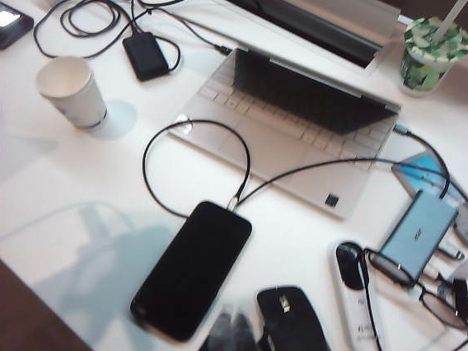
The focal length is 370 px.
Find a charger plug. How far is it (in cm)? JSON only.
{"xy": [235, 206], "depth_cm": 49.8}
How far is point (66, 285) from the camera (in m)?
0.450
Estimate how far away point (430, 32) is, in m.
0.533
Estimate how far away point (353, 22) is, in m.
0.677
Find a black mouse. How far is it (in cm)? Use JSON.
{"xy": [294, 328], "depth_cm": 39.0}
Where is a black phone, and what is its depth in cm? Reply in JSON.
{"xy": [192, 267], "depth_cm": 45.3}
